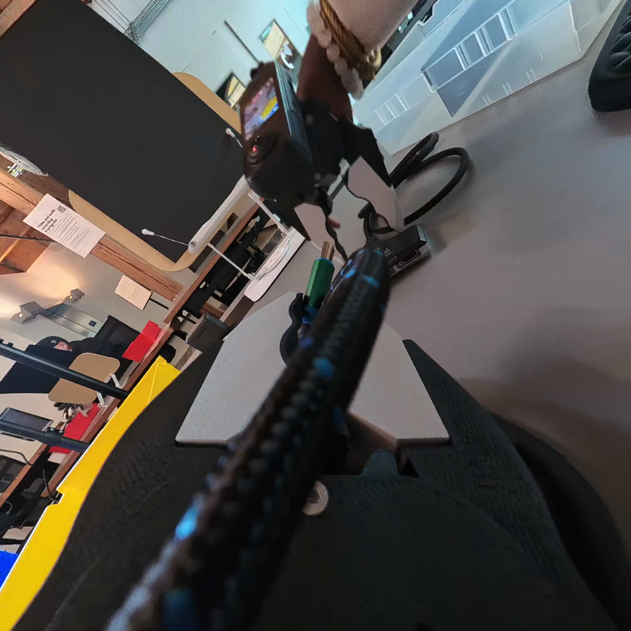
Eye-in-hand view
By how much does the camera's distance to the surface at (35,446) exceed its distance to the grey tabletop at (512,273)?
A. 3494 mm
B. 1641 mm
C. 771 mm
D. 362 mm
A. 3494 mm

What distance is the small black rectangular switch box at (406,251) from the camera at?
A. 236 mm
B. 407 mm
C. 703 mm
A. 236 mm

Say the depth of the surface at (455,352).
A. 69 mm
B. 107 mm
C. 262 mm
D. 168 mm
D. 168 mm

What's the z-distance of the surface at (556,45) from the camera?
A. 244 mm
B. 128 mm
A. 244 mm

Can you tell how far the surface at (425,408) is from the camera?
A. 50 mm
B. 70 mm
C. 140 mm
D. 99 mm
B. 70 mm

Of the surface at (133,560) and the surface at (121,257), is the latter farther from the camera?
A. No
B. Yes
B. Yes

